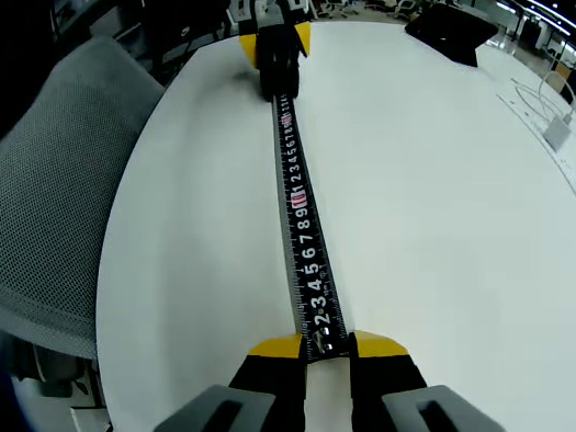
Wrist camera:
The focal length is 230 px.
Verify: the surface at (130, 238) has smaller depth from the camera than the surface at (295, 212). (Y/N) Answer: N.
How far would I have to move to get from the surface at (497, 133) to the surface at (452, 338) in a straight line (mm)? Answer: 253
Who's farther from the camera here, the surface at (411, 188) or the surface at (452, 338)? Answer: surface at (411, 188)
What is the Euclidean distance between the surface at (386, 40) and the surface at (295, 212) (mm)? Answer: 477
